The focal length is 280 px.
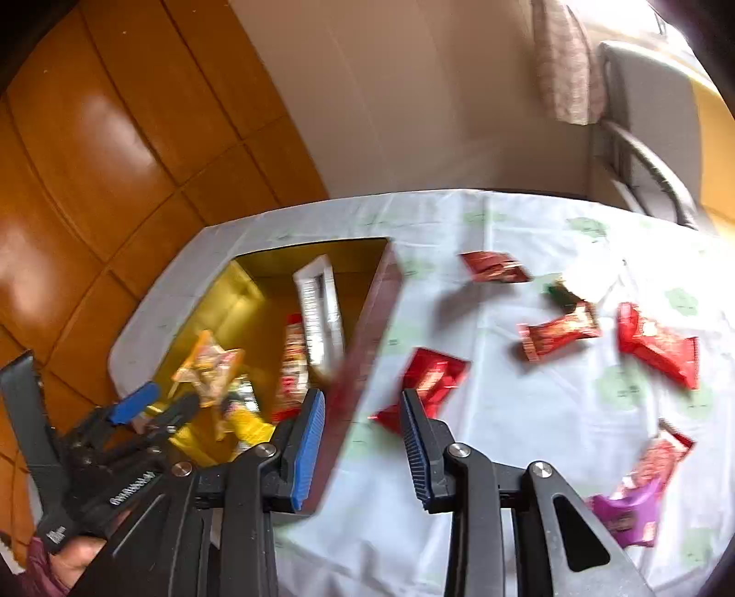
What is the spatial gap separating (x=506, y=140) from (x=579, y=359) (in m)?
1.166

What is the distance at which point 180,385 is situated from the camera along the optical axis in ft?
1.112

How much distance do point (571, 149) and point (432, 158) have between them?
66.9 centimetres

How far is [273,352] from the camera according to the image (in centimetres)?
32.0

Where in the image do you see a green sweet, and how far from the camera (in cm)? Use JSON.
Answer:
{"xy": [561, 291], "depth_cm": 22.4}

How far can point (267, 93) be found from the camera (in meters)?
0.997

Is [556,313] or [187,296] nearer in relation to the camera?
[556,313]

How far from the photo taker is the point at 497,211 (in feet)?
1.112

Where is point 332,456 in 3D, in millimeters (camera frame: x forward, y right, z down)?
(205, -23, 107)

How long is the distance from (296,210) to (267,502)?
58.9 centimetres

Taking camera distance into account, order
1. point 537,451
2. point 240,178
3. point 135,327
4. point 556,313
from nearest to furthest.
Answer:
point 537,451, point 556,313, point 135,327, point 240,178

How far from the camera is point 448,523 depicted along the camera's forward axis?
0.508 feet

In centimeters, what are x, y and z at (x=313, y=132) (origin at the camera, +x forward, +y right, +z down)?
(123.5, -25.3, -99.6)

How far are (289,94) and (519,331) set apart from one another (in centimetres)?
151.7

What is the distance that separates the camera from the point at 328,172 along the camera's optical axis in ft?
4.715

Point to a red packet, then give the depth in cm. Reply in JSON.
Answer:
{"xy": [432, 376], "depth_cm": 21.4}

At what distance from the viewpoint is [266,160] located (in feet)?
3.641

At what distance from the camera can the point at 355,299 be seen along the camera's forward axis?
324mm

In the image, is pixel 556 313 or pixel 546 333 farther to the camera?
pixel 556 313

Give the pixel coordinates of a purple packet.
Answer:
(630, 509)
